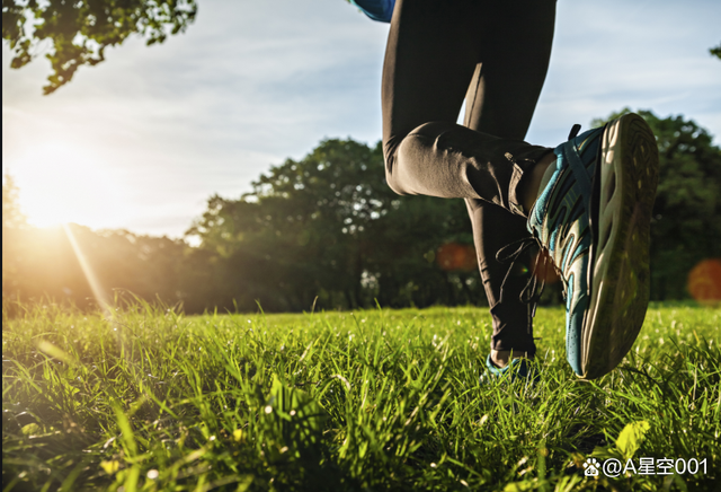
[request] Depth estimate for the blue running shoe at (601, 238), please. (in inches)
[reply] About 22.5 inches from the camera.
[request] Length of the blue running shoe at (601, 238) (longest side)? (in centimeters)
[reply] Roughly 26.5 centimeters.
